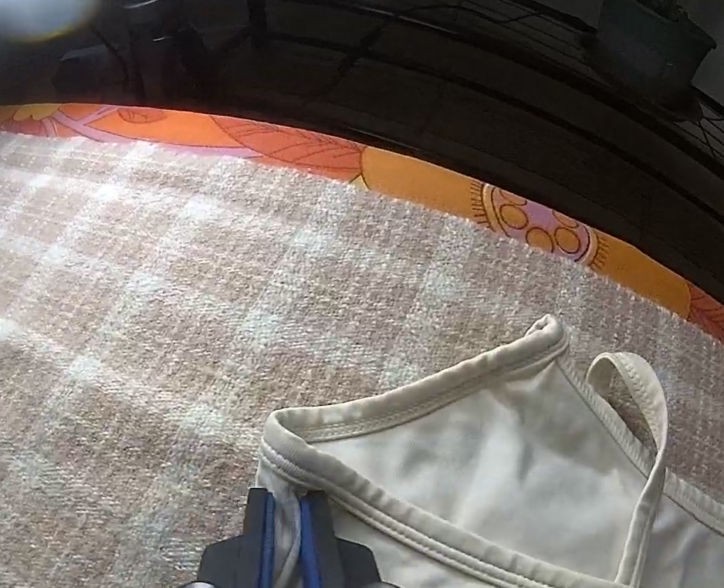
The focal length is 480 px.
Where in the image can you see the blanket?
(5,344)

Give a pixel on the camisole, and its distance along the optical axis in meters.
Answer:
(506, 460), 0.121 meters

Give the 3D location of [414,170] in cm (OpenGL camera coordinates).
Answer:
(2.2, 5.1, -19.2)

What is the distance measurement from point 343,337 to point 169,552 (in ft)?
0.265

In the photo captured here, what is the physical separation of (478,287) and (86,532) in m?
0.146

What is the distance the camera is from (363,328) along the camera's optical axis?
0.483 ft

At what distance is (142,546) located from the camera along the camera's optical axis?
10.3 cm

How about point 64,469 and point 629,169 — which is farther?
point 629,169

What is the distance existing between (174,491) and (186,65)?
22.6 centimetres

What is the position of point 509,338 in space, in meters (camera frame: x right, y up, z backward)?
(0.049, -0.013, -0.151)

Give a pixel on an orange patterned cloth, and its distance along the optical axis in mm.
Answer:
(352, 159), 193 mm

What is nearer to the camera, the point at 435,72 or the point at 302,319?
the point at 302,319

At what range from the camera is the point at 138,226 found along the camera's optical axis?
164 mm

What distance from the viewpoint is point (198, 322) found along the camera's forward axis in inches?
5.62

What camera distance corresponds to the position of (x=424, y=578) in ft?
0.332

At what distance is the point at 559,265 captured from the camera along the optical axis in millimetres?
172

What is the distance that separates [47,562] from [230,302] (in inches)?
3.91

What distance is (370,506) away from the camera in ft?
0.356

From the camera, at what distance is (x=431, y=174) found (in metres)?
0.192

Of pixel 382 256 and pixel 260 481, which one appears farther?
pixel 382 256
